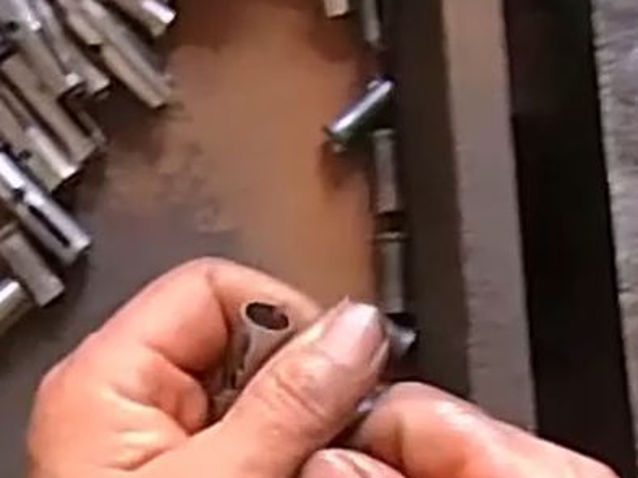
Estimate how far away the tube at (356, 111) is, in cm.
36.5
